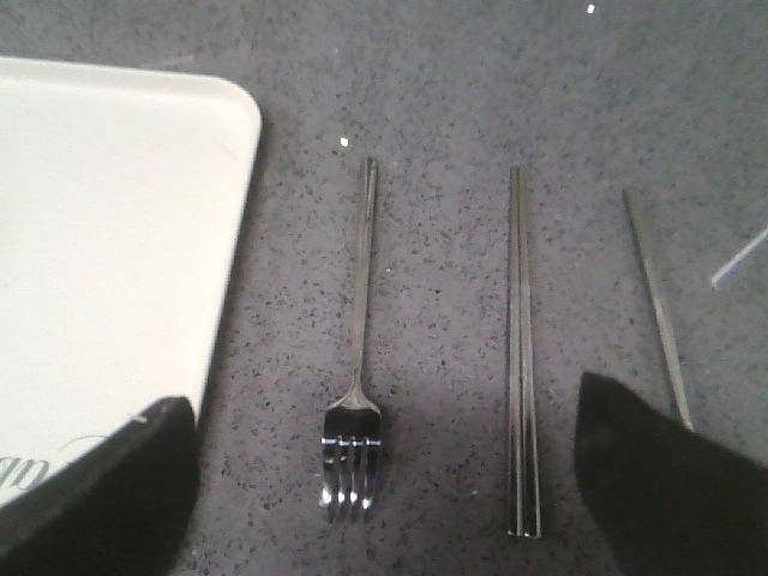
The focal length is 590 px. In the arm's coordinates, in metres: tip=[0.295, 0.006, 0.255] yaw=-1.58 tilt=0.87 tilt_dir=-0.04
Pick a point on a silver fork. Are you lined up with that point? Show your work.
Silver fork: pixel (351, 441)
Spot straight below the gripper: (382, 525)
Offset right in the image ≈ -0.012 m
Offset up in the image ≈ 0.031 m
Image right, in the arm's axes = (cos(yaw), sin(yaw)) = (cos(-1.58), sin(-1.58)) = (-0.009, -1.000)
Image up, in the arm's axes = (-sin(yaw), cos(yaw)) = (1.000, -0.009)
Move = offset right × image right + offset up × image up = -0.012 × (-0.009, -1.000) + 0.031 × (1.000, -0.009) = (0.031, 0.012) m
Goal = tip + move = (0.295, 0.006) + (0.031, 0.012) = (0.326, 0.018) m
Distance to move = √(0.031² + 0.012²) = 0.033 m
Lined up (within 0.02 m)? 0.033 ≥ 0.02, so no
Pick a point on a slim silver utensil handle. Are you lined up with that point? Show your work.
Slim silver utensil handle: pixel (523, 521)
Spot straight below the gripper: (382, 525)
Offset right in the image ≈ 0.058 m
Offset up in the image ≈ 0.002 m
Image right, in the arm's axes = (cos(yaw), sin(yaw)) = (cos(-1.58), sin(-1.58)) = (-0.009, -1.000)
Image up, in the arm's axes = (-sin(yaw), cos(yaw)) = (1.000, -0.009)
Move = offset right × image right + offset up × image up = 0.058 × (-0.009, -1.000) + 0.002 × (1.000, -0.009) = (0.001, -0.058) m
Goal = tip + move = (0.295, 0.006) + (0.001, -0.058) = (0.296, -0.052) m
Distance to move = √(0.001² + (-0.058)²) = 0.058 m
Lined up (within 0.02 m)? 0.058 ≥ 0.02, so no
